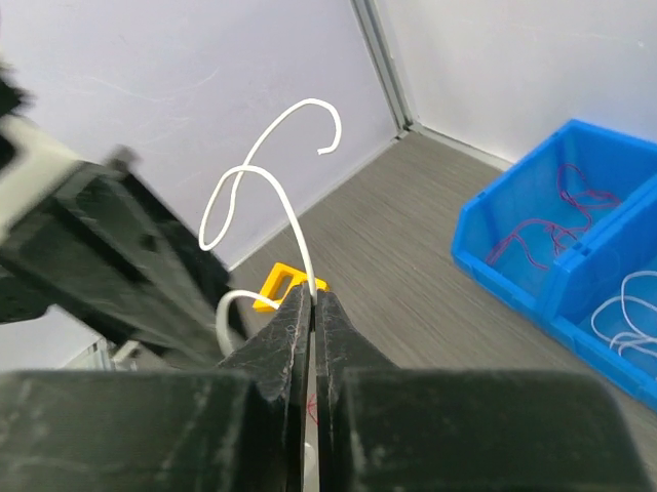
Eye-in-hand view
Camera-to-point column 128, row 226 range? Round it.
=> The depth is 0.20 metres.
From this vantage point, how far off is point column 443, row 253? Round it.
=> Its depth is about 0.69 metres.
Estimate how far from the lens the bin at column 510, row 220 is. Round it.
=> The bin at column 510, row 220 sits about 0.62 metres away.
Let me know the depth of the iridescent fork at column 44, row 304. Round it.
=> I don't see an iridescent fork.
